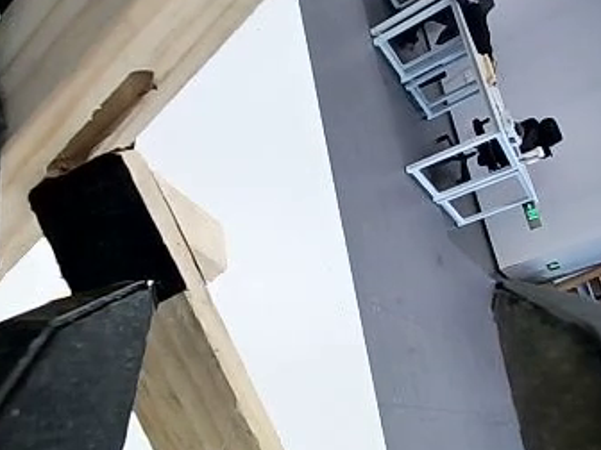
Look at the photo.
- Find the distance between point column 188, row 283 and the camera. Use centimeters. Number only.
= 11
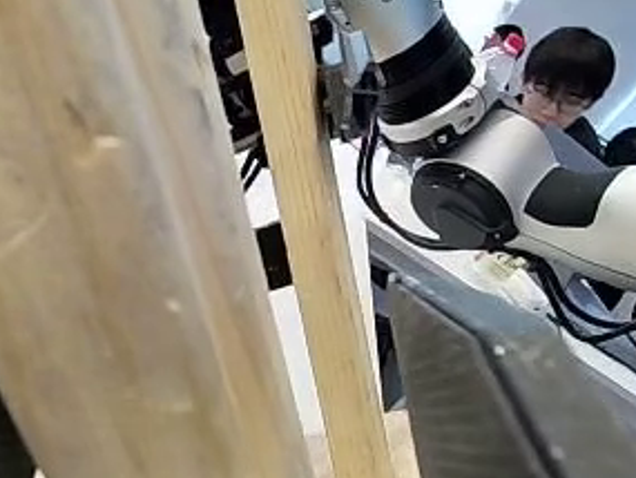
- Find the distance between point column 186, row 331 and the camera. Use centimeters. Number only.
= 7
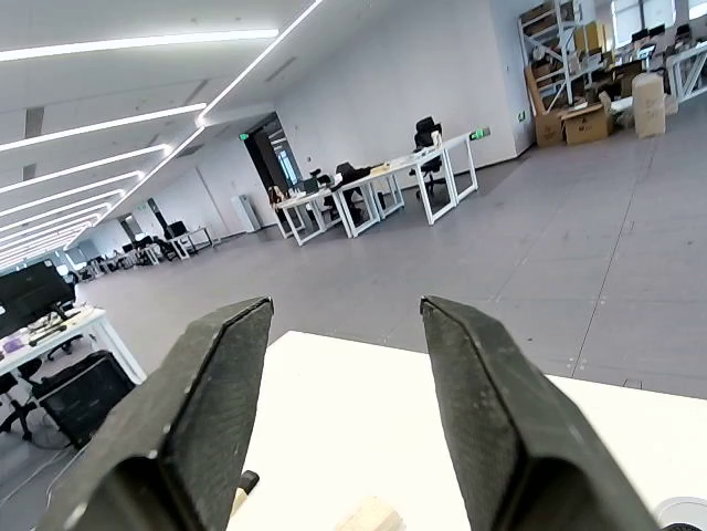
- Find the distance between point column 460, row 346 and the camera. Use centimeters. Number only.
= 7
